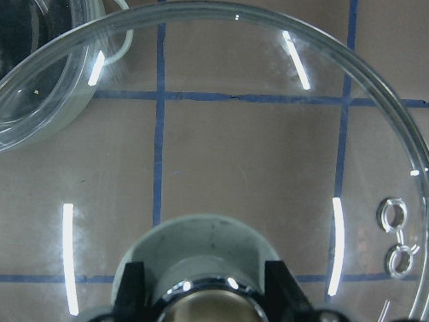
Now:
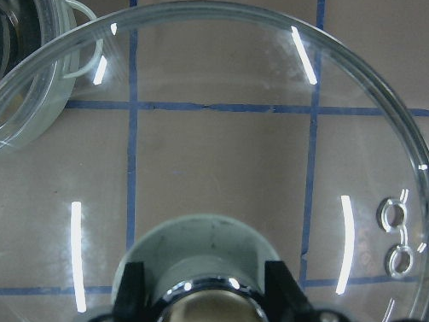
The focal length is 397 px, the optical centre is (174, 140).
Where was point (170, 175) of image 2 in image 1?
[196, 166]
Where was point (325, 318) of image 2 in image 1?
on the gripper
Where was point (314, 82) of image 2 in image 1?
hidden
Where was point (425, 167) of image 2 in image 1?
moved
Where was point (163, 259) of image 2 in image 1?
moved
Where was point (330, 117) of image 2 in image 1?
[362, 109]
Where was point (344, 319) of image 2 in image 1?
on the gripper
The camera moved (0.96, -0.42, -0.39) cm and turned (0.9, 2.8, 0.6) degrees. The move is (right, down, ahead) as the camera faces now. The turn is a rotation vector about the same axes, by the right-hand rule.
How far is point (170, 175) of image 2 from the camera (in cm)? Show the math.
Same point in image 1: (196, 166)
Lens distortion: small
Corrected for the turn = (196, 166) rotated by (-0.9, -2.8, -0.6) degrees = (177, 172)
Parallax in x = 177 - 170 = 7 px, too small to triangulate
Depth by eye ≈ 50.7 cm
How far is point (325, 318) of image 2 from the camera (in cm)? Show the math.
Same point in image 1: it moves with the camera, so can't triangulate
Depth by eye ≈ 11.0 cm
